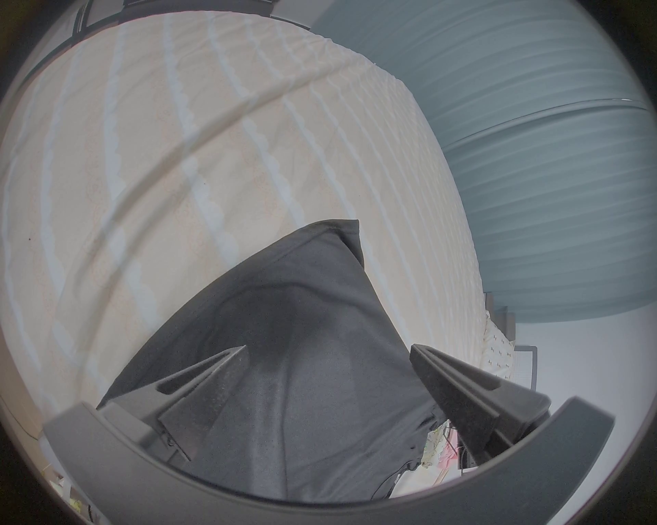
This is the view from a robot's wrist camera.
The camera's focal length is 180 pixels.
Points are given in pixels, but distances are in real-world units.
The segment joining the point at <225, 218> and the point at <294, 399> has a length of 17.7 cm.
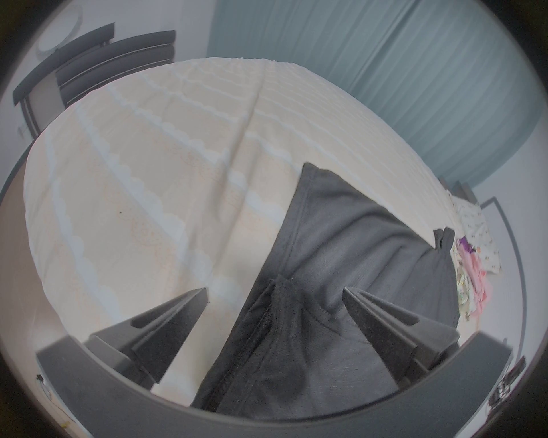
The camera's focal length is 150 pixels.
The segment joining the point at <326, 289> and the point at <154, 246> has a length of 14.2 cm.
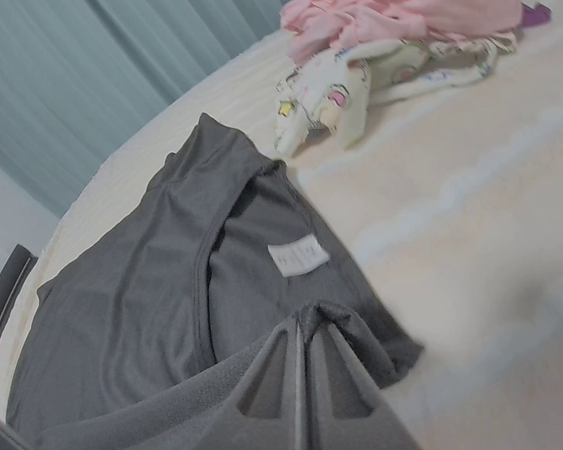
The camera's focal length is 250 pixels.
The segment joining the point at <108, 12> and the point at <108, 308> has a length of 166.2 cm.
